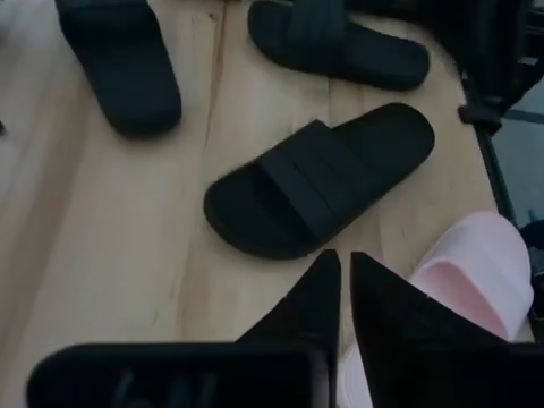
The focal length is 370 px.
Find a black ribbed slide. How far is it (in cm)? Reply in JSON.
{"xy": [306, 35], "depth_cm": 45.4}
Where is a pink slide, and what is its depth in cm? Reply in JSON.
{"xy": [473, 271], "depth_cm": 32.9}
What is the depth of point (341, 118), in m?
0.447
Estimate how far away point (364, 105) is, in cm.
46.5
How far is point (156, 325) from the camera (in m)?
0.298
